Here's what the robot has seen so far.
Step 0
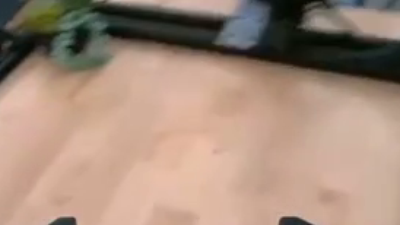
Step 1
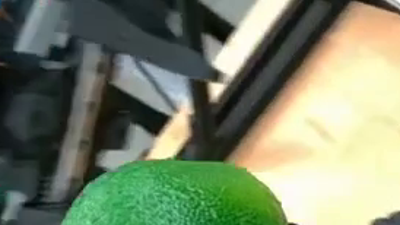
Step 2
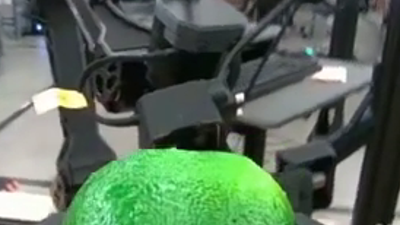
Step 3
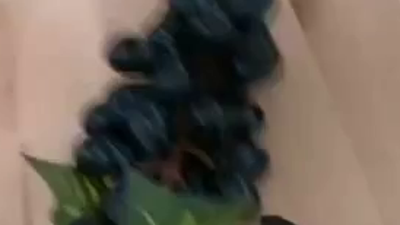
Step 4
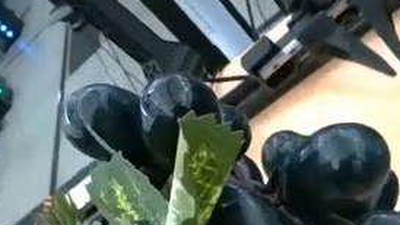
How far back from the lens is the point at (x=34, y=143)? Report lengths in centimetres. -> 392
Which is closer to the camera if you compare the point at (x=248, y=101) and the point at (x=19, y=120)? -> point at (x=248, y=101)
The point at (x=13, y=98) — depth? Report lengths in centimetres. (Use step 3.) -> 23
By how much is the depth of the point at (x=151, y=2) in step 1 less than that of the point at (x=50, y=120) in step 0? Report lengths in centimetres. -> 37
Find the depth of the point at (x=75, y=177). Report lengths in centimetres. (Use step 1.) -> 24
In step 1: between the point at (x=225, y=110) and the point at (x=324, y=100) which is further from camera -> point at (x=225, y=110)
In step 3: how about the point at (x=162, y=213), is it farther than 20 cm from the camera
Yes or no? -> No.
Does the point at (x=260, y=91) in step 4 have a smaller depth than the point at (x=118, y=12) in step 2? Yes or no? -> No.
